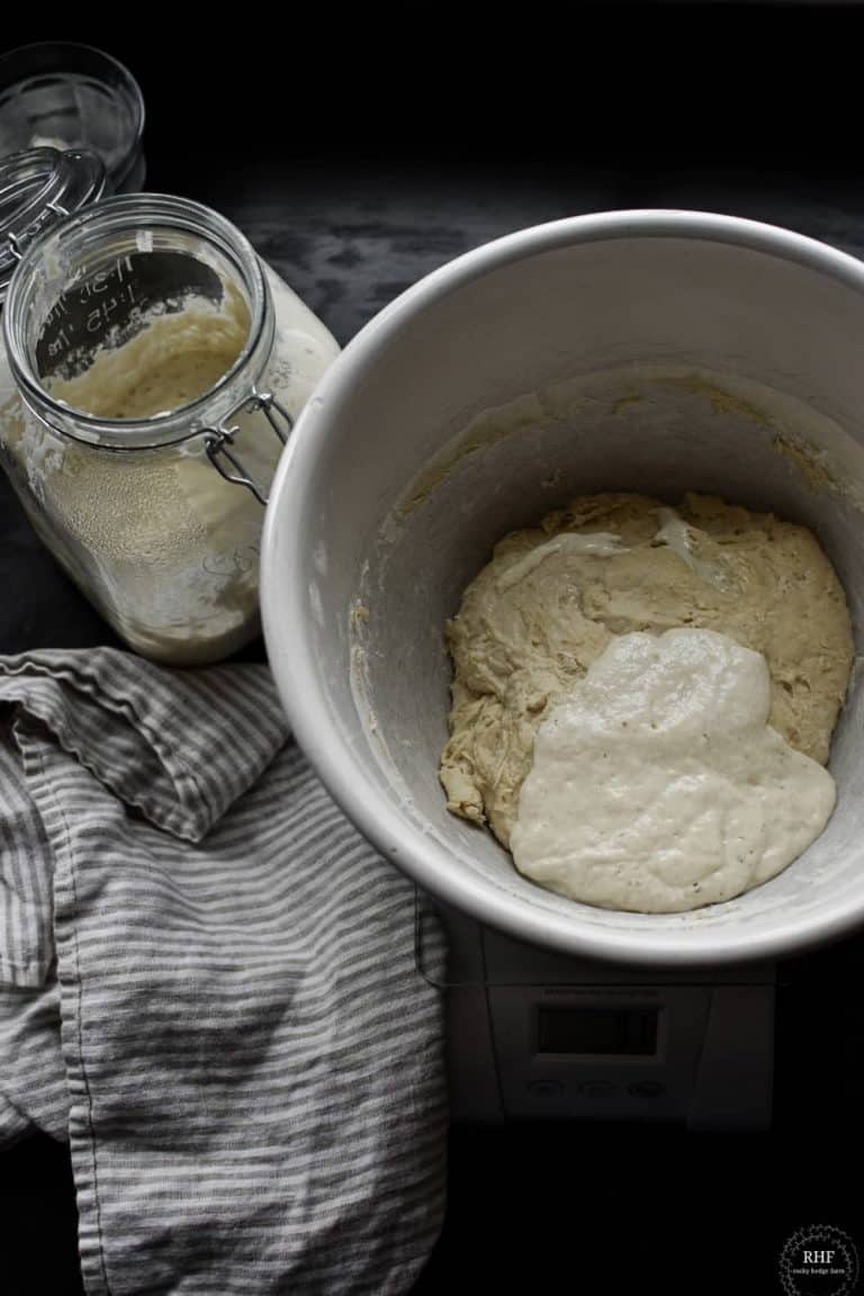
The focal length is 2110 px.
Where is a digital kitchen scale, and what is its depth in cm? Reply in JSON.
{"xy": [599, 1034], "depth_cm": 97.5}
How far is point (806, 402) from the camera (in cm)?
94.1
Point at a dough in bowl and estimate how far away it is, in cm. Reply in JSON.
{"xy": [631, 595], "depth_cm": 97.6}
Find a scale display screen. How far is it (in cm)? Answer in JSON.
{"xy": [597, 1031], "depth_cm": 97.4}
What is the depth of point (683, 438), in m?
0.990
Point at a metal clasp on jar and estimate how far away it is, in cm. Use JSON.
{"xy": [227, 438], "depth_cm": 91.6}
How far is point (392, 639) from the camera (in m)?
0.946
